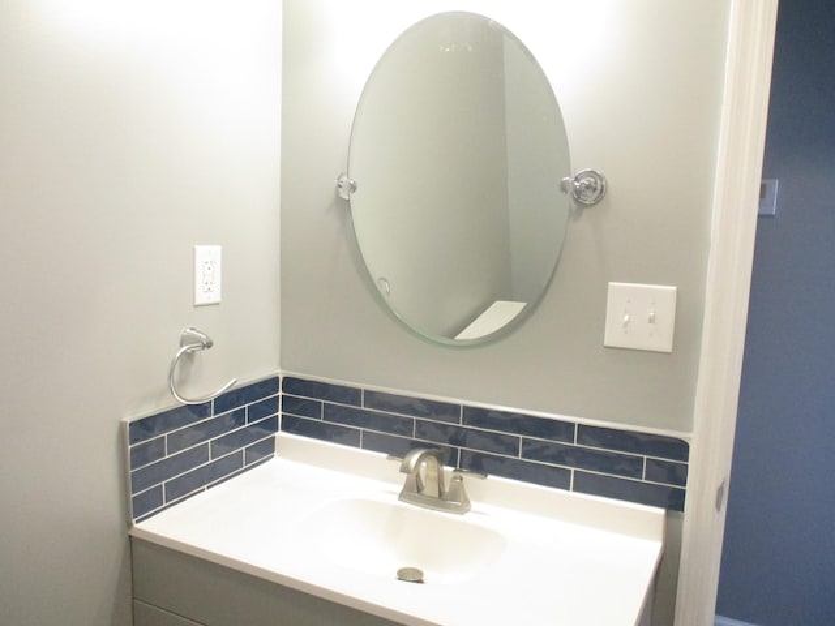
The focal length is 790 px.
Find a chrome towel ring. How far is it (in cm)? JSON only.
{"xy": [187, 347], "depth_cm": 142.8}
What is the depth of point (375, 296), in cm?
159.1
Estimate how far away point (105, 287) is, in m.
1.285
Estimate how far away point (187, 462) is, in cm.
146.9
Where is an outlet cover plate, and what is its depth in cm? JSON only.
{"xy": [208, 274], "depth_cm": 147.2}
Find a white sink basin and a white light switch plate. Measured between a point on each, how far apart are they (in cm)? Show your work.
White sink basin: pixel (399, 540), depth ≈ 150.0 cm
White light switch plate: pixel (641, 317), depth ≈ 137.0 cm
Offset in the image plane ≈ 60.1 cm
Depth offset = 150.0 - 137.0 = 13.0 cm
Straight-line distance = √(offset in the image plane² + depth offset²) = √(60.1² + 13.0²) = 61.5 cm
